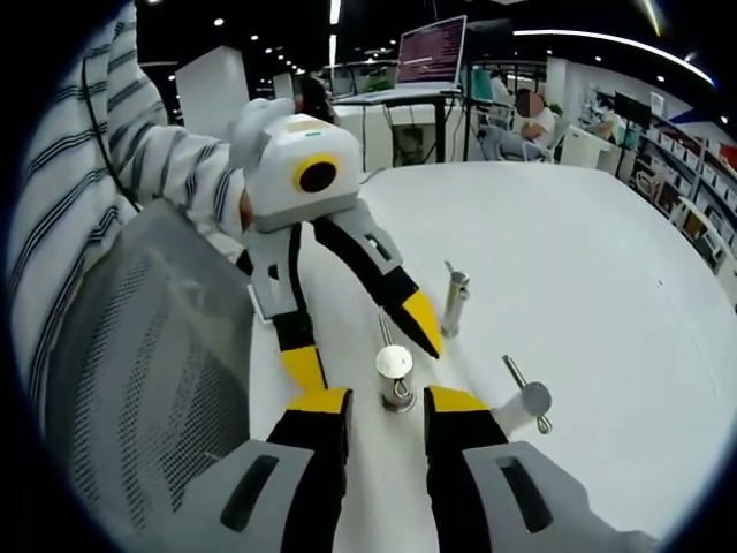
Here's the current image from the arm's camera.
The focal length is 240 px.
[request] What's the as-the-crow-flies distance from the spot at pixel column 266, row 257 to the spot at pixel column 250, row 403, in centimeters?
[reply] 12.5 centimetres
[request] Which is closest to the camera between the spot at pixel column 250, row 403 and the spot at pixel column 471, row 263?
[reply] The spot at pixel column 250, row 403
[request] By what amount is the spot at pixel column 499, row 259 deeper than the spot at pixel column 266, row 257, in centimeters?
[reply] 12.1 centimetres
[request] If you measured from the camera, would the spot at pixel column 423, row 281 or the spot at pixel column 265, row 116 be closer?
[reply] The spot at pixel column 265, row 116
